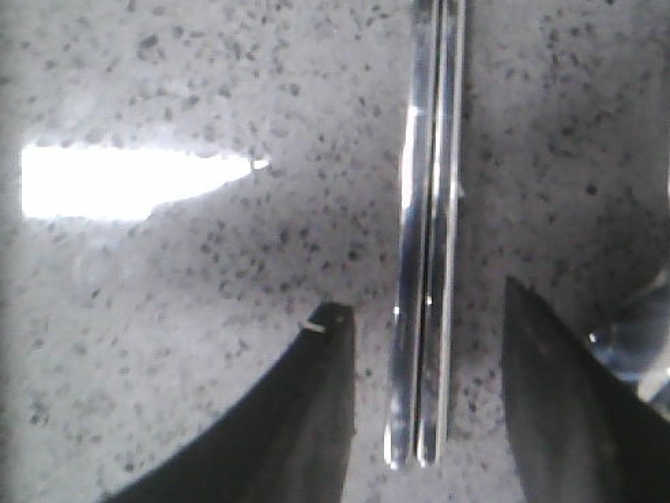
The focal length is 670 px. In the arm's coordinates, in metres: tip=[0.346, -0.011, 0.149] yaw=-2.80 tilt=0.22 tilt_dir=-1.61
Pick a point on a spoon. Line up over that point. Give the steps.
Spoon: pixel (665, 345)
Going straight down, the gripper lands at: (423, 285)
Error right in the picture ≈ 0.057 m
Error up in the picture ≈ -0.018 m
Picture right, in the arm's axes = (cos(yaw), sin(yaw)) = (cos(-2.80), sin(-2.80)) = (-0.942, -0.335)
Picture up, in the arm's axes = (-sin(yaw), cos(yaw)) = (0.335, -0.942)
Move = error right × picture right + error up × picture up = 0.057 × (-0.942, -0.335) + (-0.018) × (0.335, -0.942) = (-0.060, -0.002) m
Goal = tip + move = (0.346, -0.011) + (-0.060, -0.002) = (0.286, -0.013) m
Distance to move = √((-0.060)² + (-0.002)²) = 0.060 m
Lined up before the move (within 0.02 m)? 0.060 ≥ 0.02, so no
